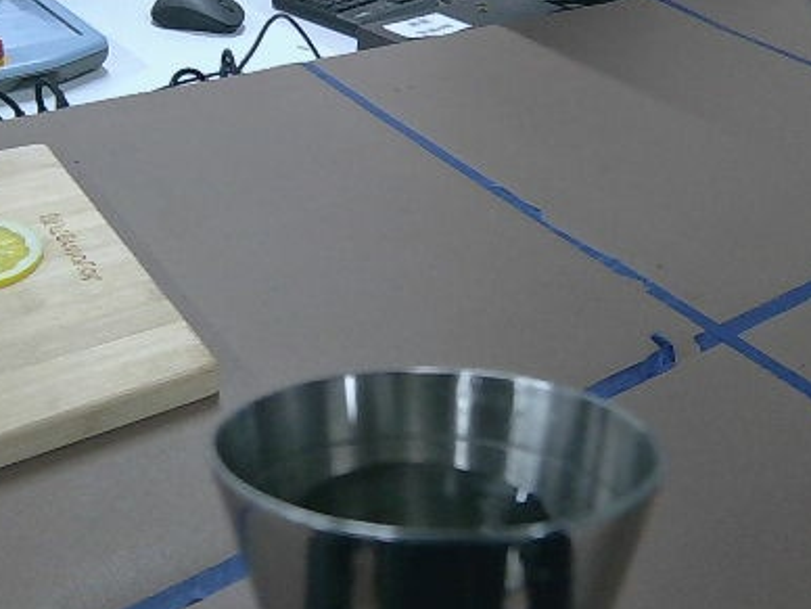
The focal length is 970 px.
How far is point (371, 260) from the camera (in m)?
0.527
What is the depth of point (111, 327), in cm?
43.4
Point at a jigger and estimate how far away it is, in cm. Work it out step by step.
Pixel: (488, 578)
Opposite edges: (241, 549), (632, 549)
Size in pixels = 632 - 241 = 391 px
Actual size ≈ 4.0 cm
Depth = focal length · actual size / size in pixels = 970 · 4.0 / 391 = 9.9 cm
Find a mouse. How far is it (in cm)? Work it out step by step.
Pixel: (191, 7)
Opposite edges: (153, 5), (243, 12)
Size in pixels = √((243 - 153)² + (12 - 5)²) = 90 px
Actual size ≈ 10.1 cm
Depth = focal length · actual size / size in pixels = 970 · 10.1 / 90 = 108.9 cm
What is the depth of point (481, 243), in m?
0.549
